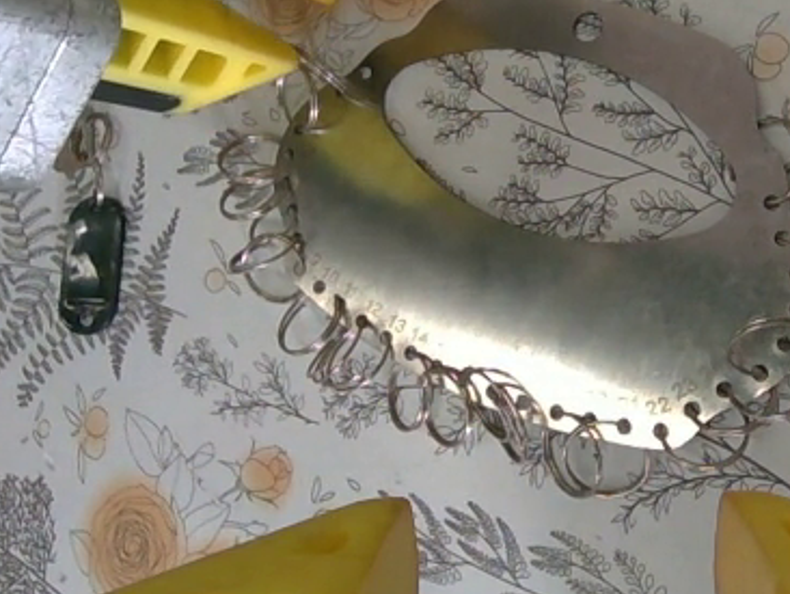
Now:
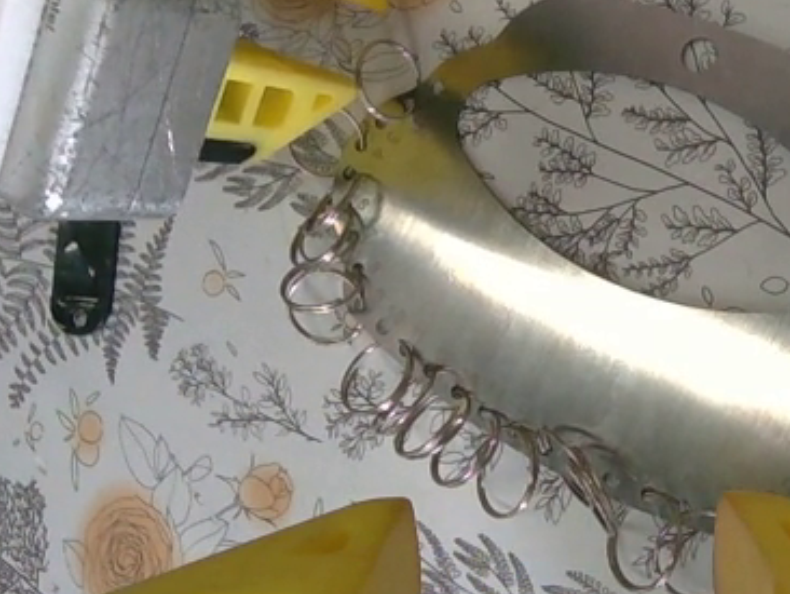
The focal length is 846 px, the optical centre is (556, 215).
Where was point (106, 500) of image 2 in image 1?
[112, 490]
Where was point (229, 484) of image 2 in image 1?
[231, 469]
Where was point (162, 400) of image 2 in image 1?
[166, 392]
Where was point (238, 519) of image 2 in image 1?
[239, 501]
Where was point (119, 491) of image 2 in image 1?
[125, 481]
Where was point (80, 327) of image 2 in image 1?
[87, 327]
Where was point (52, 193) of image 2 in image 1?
moved
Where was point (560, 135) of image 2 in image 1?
[536, 130]
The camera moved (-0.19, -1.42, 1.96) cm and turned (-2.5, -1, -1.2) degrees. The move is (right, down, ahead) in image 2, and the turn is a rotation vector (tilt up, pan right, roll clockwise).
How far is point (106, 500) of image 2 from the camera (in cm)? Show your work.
Match in image 1: (112, 490)
Lens distortion: small
Without the rotation = (112, 490) rotated by (2.5, 1, 1.2) degrees = (131, 439)
Shift in y = 439 - 500 = -61 px
Pixels from centre = 439 - 215 = 224 px
Depth = (focal length * move down - pixels from centre * move ahead) / shift = (846 * (-1.42) - 224 * 1.96) / (-61) = (-1201.32 - 439.04) / (-61) = -1640.36 / (-61) = 26.9 cm
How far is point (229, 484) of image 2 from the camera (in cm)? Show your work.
Match in image 1: (231, 469)
Lens distortion: small
Without the rotation = (231, 469) rotated by (2.5, 1, 1.2) degrees = (247, 421)
Shift in y = 421 - 484 = -63 px
Pixels from centre = 421 - 215 = 206 px
Depth = (focal length * move down - pixels from centre * move ahead) / shift = (846 * (-1.42) - 206 * 1.96) / (-63) = (-1201.32 - 403.76) / (-63) = -1605.08 / (-63) = 25.5 cm
